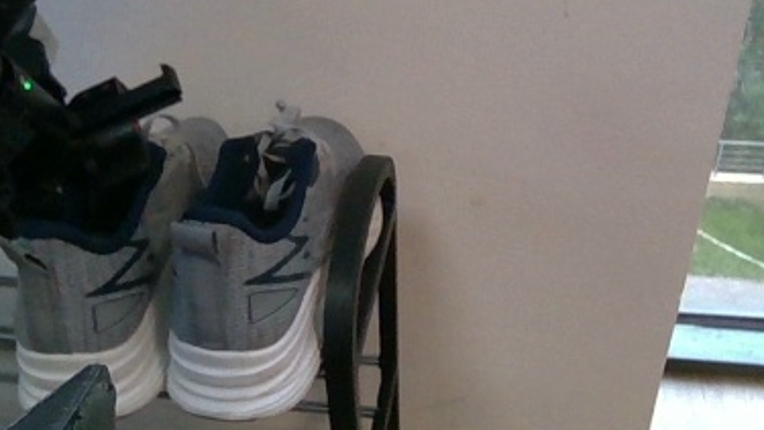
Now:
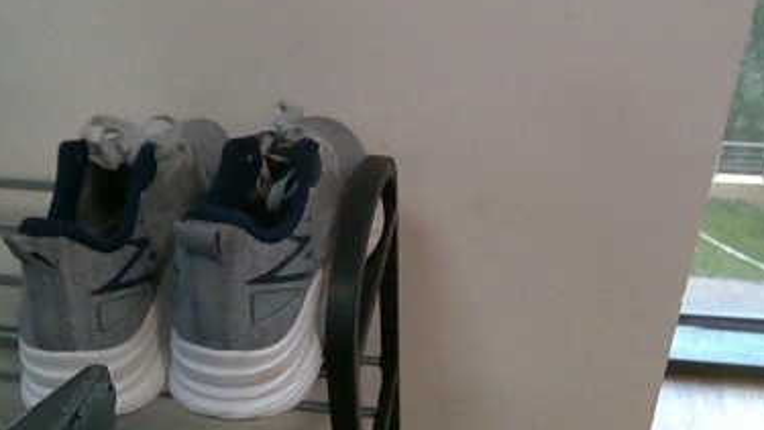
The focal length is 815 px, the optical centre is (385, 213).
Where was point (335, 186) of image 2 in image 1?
[332, 186]
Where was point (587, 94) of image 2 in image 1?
[585, 94]
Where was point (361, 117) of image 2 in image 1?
[359, 117]
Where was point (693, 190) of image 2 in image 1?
[692, 189]
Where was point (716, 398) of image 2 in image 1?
[715, 396]
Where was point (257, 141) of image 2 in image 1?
[255, 141]
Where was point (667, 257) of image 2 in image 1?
[666, 256]
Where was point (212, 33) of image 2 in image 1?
[210, 33]
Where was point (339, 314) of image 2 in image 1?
[337, 315]
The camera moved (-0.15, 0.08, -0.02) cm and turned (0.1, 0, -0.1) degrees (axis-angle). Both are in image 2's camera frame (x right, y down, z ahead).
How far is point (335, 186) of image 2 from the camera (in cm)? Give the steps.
Same point in image 1: (332, 186)
Lens distortion: small
Without the rotation = (332, 186) rotated by (-0.1, 0, 0.1) degrees = (332, 187)
Disparity in x = 332 − 335 = -3 px, too small to triangulate
Depth ≈ 47.3 cm
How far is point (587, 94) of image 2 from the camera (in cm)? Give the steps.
Same point in image 1: (585, 94)
Lens distortion: small
Without the rotation = (585, 94) rotated by (-0.1, 0, 0.1) degrees = (585, 96)
Disparity in x = 585 − 587 = -2 px, too small to triangulate
Depth ≈ 56.6 cm
